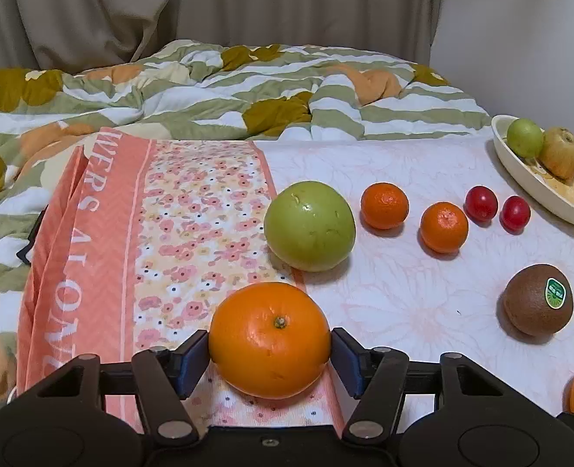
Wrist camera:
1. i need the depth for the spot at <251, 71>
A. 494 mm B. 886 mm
B
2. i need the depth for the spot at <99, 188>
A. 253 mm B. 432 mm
A
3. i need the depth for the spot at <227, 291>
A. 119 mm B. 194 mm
B
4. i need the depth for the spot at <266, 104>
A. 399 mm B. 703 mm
B
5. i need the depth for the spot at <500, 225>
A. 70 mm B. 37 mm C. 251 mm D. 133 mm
C
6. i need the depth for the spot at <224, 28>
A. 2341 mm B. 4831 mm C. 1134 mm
C
